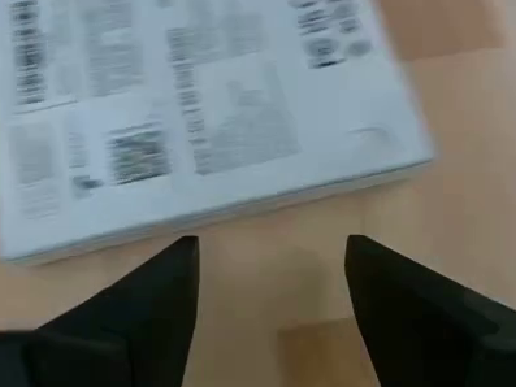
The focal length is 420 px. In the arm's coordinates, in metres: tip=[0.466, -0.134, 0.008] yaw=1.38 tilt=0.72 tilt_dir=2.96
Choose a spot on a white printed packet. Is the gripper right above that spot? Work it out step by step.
White printed packet: pixel (199, 100)
Spot straight below the gripper: (274, 261)
Gap right in the picture ≈ -0.021 m
Gap up in the picture ≈ 0.040 m
Picture right, in the arm's axes = (cos(yaw), sin(yaw)) = (cos(1.38), sin(1.38)) = (0.190, 0.982)
Picture up, in the arm's axes = (-sin(yaw), cos(yaw)) = (-0.982, 0.190)
Move = gap right × picture right + gap up × picture up = -0.021 × (0.190, 0.982) + 0.040 × (-0.982, 0.190) = (-0.043, -0.013) m
Goal = tip + move = (0.466, -0.134) + (-0.043, -0.013) = (0.423, -0.147) m
Distance to move = √((-0.043)² + (-0.013)²) = 0.045 m
Lined up (within 0.02 m)? 0.045 ≥ 0.02, so no
